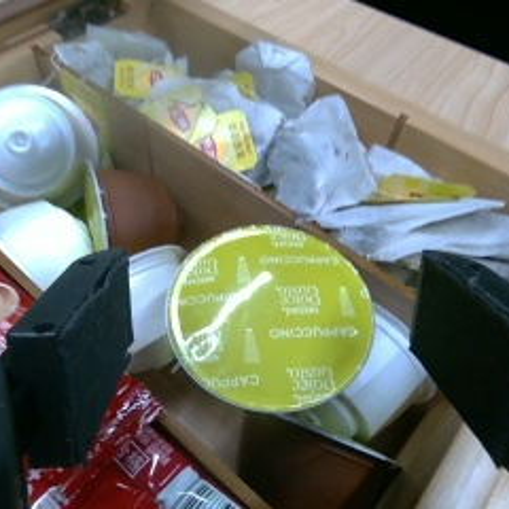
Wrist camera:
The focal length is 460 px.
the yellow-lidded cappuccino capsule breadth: 5 cm
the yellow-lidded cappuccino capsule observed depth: 12 cm
